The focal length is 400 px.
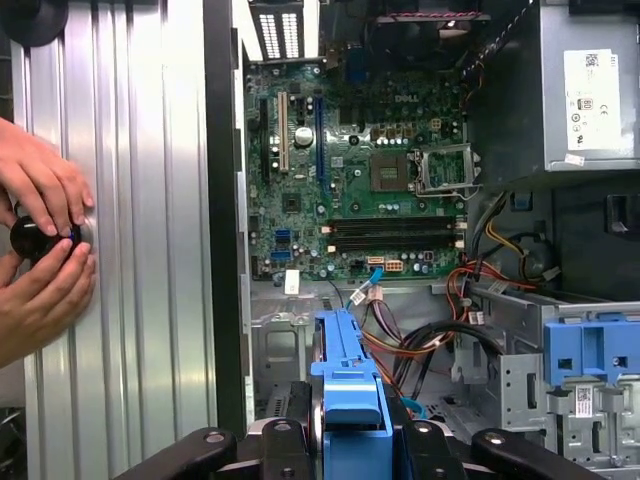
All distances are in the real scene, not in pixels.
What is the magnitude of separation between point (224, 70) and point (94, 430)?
434 mm

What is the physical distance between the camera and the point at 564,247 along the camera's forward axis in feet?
1.437

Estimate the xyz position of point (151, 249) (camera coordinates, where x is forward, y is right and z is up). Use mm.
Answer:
(461, -197, -5)

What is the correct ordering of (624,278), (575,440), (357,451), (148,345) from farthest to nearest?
(148,345), (624,278), (575,440), (357,451)

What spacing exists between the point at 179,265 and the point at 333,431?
38.6 centimetres

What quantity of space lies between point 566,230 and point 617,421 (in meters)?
0.205

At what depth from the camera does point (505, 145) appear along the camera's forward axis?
367mm

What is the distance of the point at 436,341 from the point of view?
410 mm

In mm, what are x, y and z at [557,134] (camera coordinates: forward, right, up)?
(307, 186, 87)

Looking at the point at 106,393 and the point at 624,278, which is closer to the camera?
the point at 624,278

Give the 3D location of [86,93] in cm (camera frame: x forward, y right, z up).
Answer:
(45.6, -27.2, 17.7)

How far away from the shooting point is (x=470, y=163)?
16.67 inches

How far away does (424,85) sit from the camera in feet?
1.462

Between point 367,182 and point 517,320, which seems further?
point 367,182

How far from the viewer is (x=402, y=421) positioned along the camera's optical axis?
0.389 feet

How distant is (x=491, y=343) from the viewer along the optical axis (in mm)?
354

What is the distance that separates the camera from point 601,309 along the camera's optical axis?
0.298 meters

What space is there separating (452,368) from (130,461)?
1.271 ft

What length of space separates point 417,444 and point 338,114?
1.302 ft

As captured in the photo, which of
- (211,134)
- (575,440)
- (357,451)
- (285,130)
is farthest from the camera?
(285,130)

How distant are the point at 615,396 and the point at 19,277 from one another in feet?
1.812

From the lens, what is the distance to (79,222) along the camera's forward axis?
0.435 metres

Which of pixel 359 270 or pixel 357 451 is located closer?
pixel 357 451
